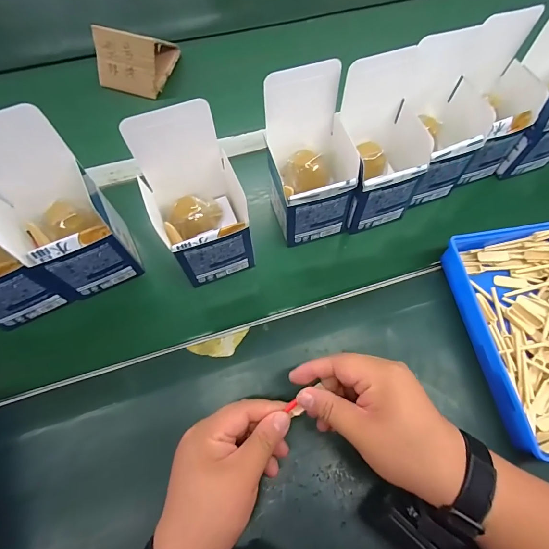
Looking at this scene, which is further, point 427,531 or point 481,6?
point 481,6

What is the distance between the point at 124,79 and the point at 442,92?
48.0 centimetres

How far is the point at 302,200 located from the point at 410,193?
0.14 metres

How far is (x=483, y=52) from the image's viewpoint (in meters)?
0.38

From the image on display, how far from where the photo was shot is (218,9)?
2.502 ft

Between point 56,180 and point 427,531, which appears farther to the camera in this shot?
point 56,180

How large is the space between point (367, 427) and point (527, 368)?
0.683 ft

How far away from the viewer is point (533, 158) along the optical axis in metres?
0.44

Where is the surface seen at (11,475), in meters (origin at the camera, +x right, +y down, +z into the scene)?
(-0.260, 0.199, 0.351)

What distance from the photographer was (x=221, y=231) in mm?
339

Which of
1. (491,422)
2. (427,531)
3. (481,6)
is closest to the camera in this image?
(427,531)

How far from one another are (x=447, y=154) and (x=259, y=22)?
66.4 cm

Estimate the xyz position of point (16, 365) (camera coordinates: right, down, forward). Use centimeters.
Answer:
(-30.8, 10.9, 42.2)

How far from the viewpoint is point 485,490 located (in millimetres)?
232

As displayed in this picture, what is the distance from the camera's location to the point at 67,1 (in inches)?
27.42

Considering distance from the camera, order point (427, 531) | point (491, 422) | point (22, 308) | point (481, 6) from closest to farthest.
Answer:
point (427, 531)
point (491, 422)
point (22, 308)
point (481, 6)

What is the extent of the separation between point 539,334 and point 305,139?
0.34 metres

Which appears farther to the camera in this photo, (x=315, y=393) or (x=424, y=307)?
(x=424, y=307)

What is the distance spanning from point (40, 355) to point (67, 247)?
0.17 metres

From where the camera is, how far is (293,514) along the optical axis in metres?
0.32

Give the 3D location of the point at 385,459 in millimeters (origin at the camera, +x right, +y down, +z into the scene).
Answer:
(84, 138, 253)

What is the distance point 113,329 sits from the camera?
438 millimetres

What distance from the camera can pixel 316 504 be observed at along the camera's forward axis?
322 millimetres
